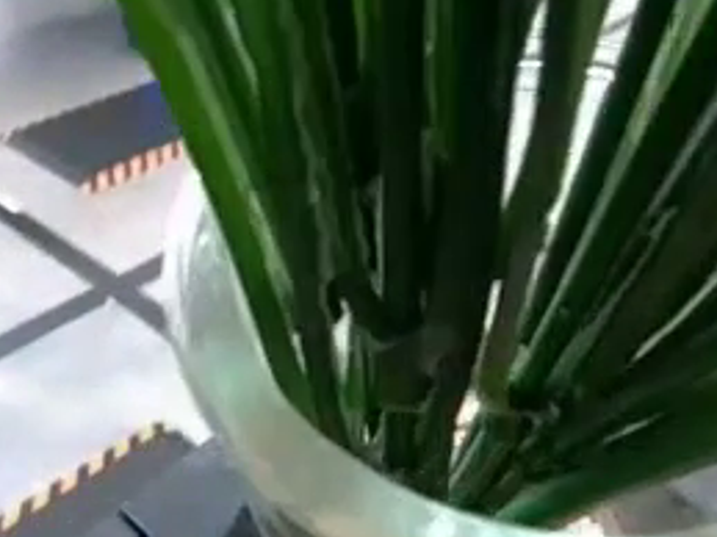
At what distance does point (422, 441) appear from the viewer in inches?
3.57

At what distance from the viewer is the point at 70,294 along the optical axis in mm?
2346

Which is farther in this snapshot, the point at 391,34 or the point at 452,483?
the point at 452,483

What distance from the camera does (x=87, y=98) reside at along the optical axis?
128.29 inches

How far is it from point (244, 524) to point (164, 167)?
290.4cm

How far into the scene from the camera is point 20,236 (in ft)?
8.34

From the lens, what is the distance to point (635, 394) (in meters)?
0.08

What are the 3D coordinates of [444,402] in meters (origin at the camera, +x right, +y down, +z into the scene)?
(0.008, 0.013, 0.088)

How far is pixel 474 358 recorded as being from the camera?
8.4 cm

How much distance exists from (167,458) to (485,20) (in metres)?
1.93

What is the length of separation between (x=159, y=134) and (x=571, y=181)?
3.10m

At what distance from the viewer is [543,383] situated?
0.278ft

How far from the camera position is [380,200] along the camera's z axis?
2.97 inches

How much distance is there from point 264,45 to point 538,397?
42 mm

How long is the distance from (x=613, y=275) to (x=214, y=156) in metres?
0.04

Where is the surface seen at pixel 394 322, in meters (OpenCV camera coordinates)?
(0.003, 0.005, 0.082)

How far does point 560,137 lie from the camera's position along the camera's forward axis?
0.232 feet

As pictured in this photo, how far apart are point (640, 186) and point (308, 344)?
0.03 metres

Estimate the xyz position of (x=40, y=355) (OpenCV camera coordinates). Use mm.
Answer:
(-755, 209, 2151)

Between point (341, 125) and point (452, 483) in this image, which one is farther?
point (452, 483)
